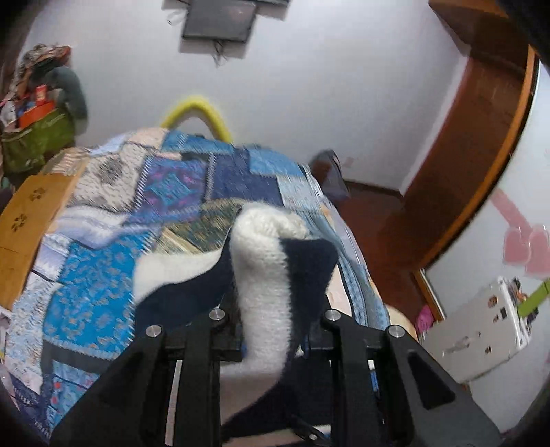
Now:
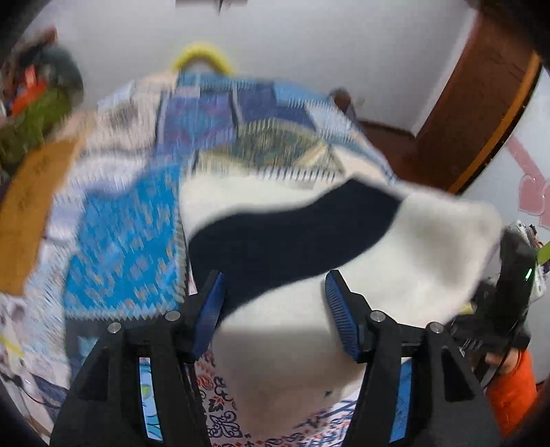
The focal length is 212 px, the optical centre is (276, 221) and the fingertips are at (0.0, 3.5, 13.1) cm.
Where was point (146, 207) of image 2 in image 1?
[114, 270]
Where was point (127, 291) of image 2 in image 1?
[93, 336]
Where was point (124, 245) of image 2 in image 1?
[93, 298]
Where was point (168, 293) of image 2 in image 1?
[121, 346]
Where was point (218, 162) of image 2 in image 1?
[175, 241]
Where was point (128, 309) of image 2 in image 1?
[92, 350]
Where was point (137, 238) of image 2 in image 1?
[103, 295]
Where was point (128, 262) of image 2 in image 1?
[95, 313]
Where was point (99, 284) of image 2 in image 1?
[73, 324]
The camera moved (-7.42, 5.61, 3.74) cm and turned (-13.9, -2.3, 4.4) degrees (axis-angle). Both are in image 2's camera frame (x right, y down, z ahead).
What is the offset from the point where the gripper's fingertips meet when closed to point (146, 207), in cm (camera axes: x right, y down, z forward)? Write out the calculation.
Same point in image 1: (114, 270)
Lens distortion: too large to triangulate
Depth by eye ≈ 26.8 cm
Right of the camera ≈ -19.1 cm
Down from the camera ≈ -2.1 cm
From the fingertips = (right, down, depth) - fingertips = (-19.1, -2.1, 26.8) - (0.0, 3.5, 13.1) = (-19.1, -5.6, 13.7) cm
Between the fingers? no
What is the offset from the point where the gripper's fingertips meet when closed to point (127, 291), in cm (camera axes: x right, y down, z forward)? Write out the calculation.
Same point in image 1: (93, 336)
Lens distortion: too large to triangulate
Depth by eye ≈ 20.2 cm
Right of the camera ≈ -18.3 cm
Down from the camera ≈ 8.6 cm
From the fingertips = (right, down, depth) - fingertips = (-18.3, 8.6, 20.2) - (0.0, 3.5, 13.1) = (-18.3, 5.1, 7.1) cm
Between the fingers? no
